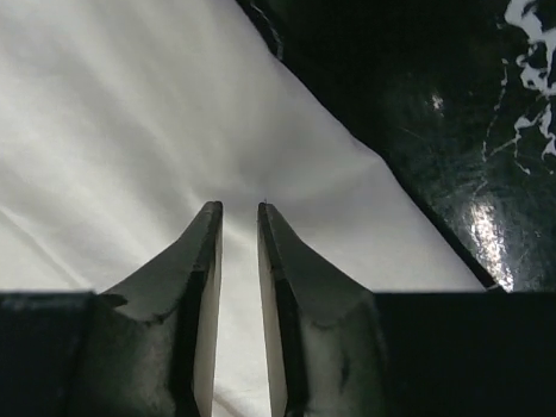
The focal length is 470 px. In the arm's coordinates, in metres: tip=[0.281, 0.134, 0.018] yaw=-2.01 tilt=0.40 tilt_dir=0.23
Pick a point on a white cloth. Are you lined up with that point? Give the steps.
White cloth: pixel (68, 88)
Spot straight below the gripper: (242, 205)
Offset right in the picture ~ -0.056 m
Offset up in the picture ~ 0.035 m
Picture right, in the arm's axes = (cos(yaw), sin(yaw)) = (cos(-2.01), sin(-2.01)) = (-0.425, -0.905)
Picture up, in the arm's axes = (-sin(yaw), cos(yaw)) = (0.905, -0.425)
Move = offset right * picture right + offset up * picture up = -0.056 * (-0.425, -0.905) + 0.035 * (0.905, -0.425) = (0.055, 0.036) m
Goal = tip + move = (0.281, 0.134) + (0.055, 0.036) = (0.336, 0.170) m
Distance to move = sqrt(0.055**2 + 0.036**2) = 0.066 m
Lined up (within 0.02 m)? 0.066 >= 0.02, so no
